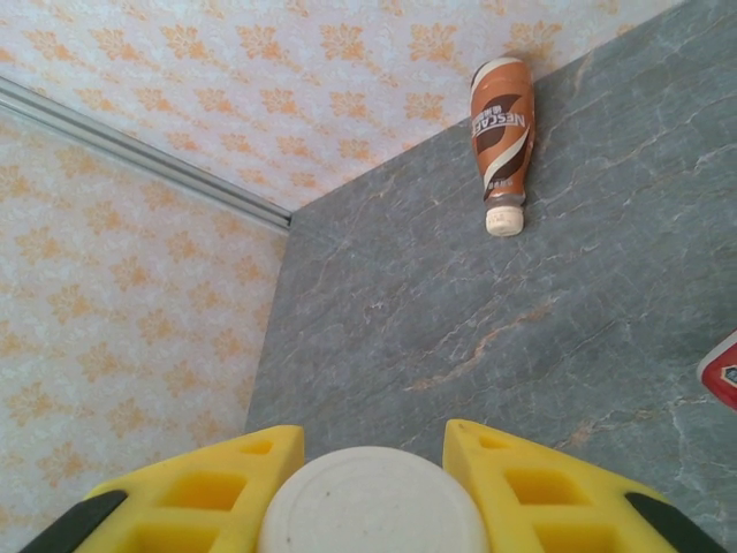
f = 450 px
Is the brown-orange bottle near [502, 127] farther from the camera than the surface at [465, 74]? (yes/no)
No

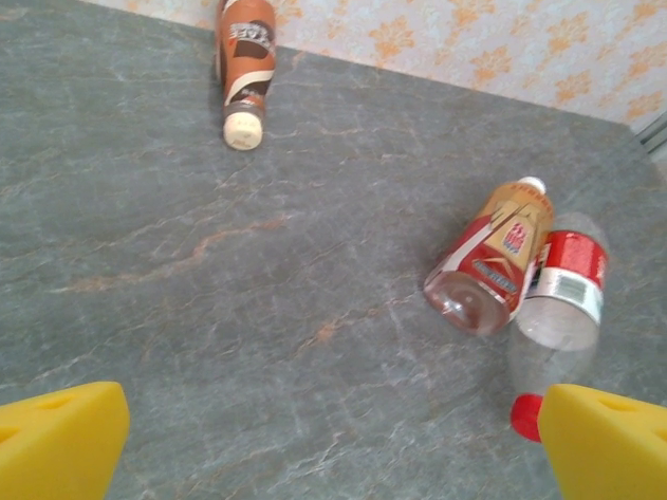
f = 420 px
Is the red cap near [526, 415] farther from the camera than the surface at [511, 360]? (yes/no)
No

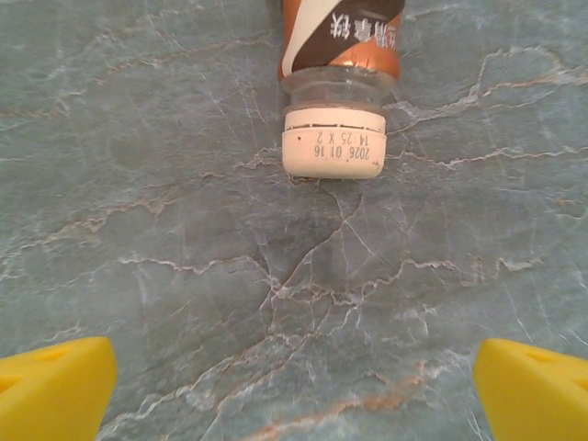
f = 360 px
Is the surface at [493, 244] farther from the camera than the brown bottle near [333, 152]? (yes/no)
Yes

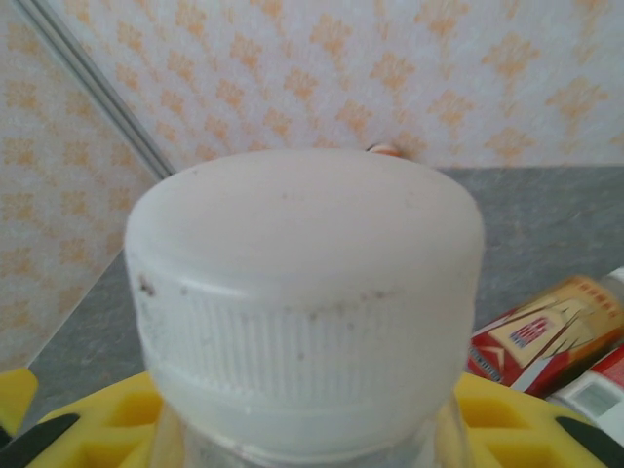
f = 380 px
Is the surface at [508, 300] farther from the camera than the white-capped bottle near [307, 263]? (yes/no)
Yes

